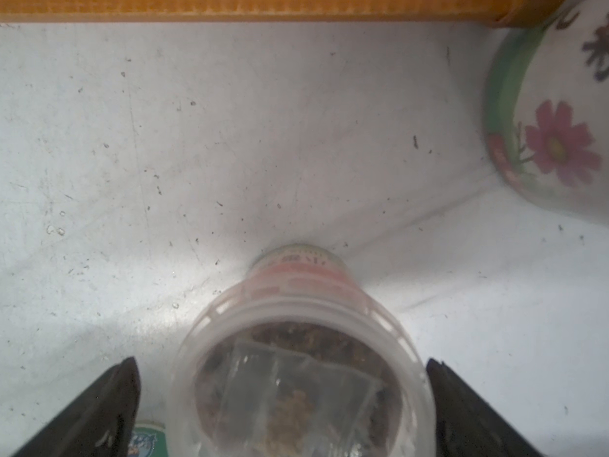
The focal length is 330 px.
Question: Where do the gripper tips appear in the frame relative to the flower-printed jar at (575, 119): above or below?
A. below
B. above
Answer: A

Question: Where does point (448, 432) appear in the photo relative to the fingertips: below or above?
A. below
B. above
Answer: A

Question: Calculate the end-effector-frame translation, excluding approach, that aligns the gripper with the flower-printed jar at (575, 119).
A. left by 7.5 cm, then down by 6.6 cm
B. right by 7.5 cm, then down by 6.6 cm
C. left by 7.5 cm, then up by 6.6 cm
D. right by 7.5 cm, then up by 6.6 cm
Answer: D

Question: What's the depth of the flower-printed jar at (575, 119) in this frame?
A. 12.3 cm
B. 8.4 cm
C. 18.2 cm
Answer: B

